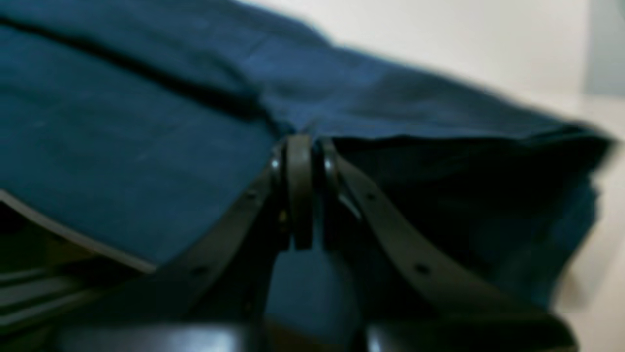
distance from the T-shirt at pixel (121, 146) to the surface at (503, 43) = 32.4 centimetres
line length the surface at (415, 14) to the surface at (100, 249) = 29.9 centimetres
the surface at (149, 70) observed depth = 18.7 centimetres
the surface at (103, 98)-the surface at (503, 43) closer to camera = the surface at (103, 98)
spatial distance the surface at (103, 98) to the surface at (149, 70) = 3.8 centimetres
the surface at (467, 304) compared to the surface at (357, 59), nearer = the surface at (467, 304)
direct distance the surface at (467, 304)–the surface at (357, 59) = 18.8 centimetres
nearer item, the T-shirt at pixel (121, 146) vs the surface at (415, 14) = the T-shirt at pixel (121, 146)
